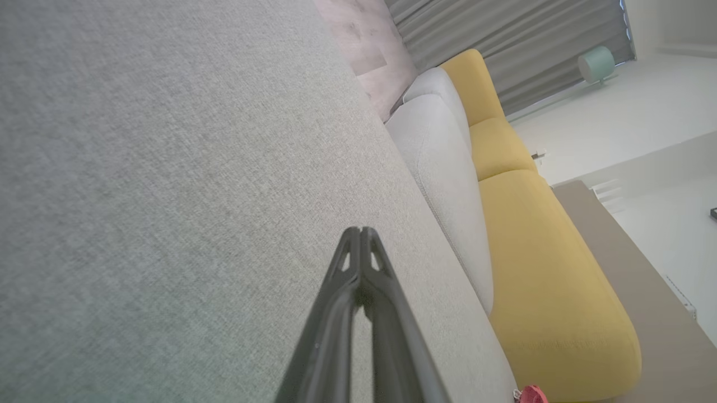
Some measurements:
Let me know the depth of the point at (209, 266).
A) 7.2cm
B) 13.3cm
B
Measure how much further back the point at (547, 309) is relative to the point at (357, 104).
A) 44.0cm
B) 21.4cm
A
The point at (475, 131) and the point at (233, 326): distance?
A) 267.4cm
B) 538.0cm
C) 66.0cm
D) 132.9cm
A
